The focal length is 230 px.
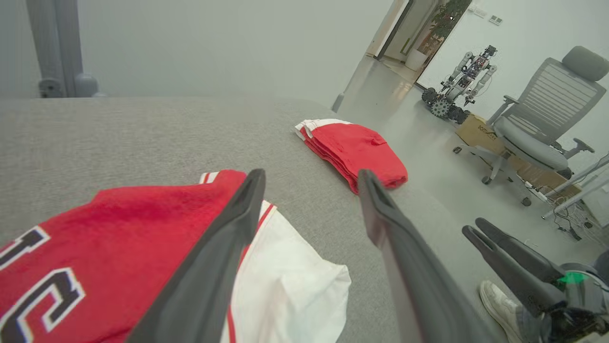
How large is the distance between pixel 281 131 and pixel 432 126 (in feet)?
8.297

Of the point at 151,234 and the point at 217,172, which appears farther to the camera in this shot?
the point at 217,172

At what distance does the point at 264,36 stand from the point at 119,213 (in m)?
0.659

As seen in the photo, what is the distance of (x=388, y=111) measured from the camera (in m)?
2.235

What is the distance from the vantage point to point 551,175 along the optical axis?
2.044m

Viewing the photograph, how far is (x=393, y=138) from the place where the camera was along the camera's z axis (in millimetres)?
1726

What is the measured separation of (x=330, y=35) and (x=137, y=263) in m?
0.891

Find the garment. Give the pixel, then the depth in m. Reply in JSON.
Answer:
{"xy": [119, 224], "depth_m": 0.162}

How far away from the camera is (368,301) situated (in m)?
0.213

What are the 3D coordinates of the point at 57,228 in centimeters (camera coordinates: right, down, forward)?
(-16.0, 4.1, 14.2)

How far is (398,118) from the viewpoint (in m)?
2.186

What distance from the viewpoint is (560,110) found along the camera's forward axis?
157.8 cm

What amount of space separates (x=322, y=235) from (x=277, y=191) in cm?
6.7

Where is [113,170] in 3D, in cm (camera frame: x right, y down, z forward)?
(-15.9, 0.5, 18.9)

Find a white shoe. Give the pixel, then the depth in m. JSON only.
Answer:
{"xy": [494, 295], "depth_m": 0.739}

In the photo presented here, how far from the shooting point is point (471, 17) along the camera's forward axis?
9.075 feet

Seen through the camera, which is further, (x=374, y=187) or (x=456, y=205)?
(x=456, y=205)

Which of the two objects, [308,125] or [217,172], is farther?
[308,125]

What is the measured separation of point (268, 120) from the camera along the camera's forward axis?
1.159 ft

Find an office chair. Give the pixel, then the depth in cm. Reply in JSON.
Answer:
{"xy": [537, 123], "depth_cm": 169.0}
